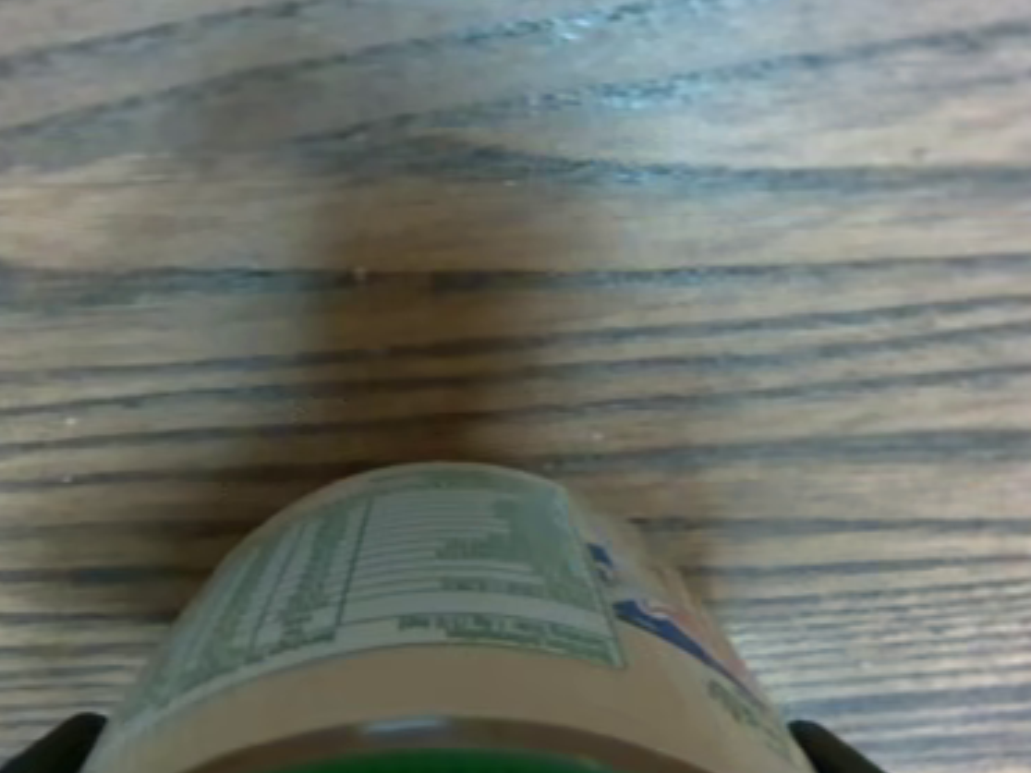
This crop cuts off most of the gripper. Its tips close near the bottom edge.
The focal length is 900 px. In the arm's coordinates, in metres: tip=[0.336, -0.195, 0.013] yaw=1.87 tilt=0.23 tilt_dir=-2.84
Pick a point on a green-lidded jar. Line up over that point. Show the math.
Green-lidded jar: pixel (444, 749)
Where the gripper would land: (430, 680)
Offset right in the image ≈ 0.001 m
Offset up in the image ≈ 0.023 m (as if seen from straight overhead; perspective puts the point's pixel below the landing spot)
Image right, in the arm's axes = (cos(yaw), sin(yaw)) = (cos(1.87), sin(1.87)) = (-0.295, 0.956)
Image up, in the arm's axes = (-sin(yaw), cos(yaw)) = (-0.956, -0.295)
Move = offset right × image right + offset up × image up = 0.001 × (-0.295, 0.956) + 0.023 × (-0.956, -0.295) = (-0.022, -0.006) m
Goal = tip + move = (0.336, -0.195) + (-0.022, -0.006) = (0.314, -0.201) m
Length of the move = √((-0.022)² + (-0.006)²) = 0.023 m
Already lined up (within 0.02 m)? 0.023 ≥ 0.02, so no
